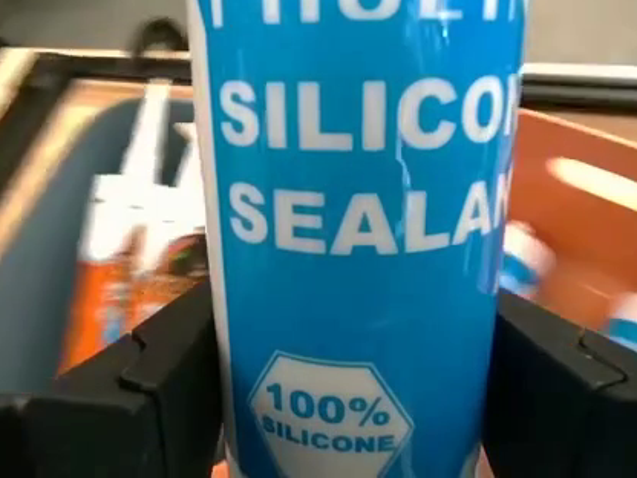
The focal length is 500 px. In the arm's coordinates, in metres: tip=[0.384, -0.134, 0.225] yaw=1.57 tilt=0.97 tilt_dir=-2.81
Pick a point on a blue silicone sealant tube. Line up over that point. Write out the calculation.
Blue silicone sealant tube: pixel (356, 189)
Going straight down, the gripper lands at: (343, 289)
Offset right in the image ≈ 0.020 m
Offset up in the image ≈ -0.009 m (as if seen from straight overhead; perspective puts the point's pixel above the landing spot)
Image right, in the arm's axes = (cos(yaw), sin(yaw)) = (cos(1.57), sin(1.57)) = (0.001, 1.000)
Image up, in the arm's axes = (-sin(yaw), cos(yaw)) = (-1.000, 0.001)
Move = offset right × image right + offset up × image up = 0.020 × (0.001, 1.000) + (-0.009) × (-1.000, 0.001) = (0.009, 0.020) m
Target = tip + move = (0.384, -0.134) + (0.009, 0.020) = (0.393, -0.114) m
Distance to move = √(0.009² + 0.020²) = 0.022 m
Lined up before the move (within 0.02 m)? 0.022 ≥ 0.02, so no
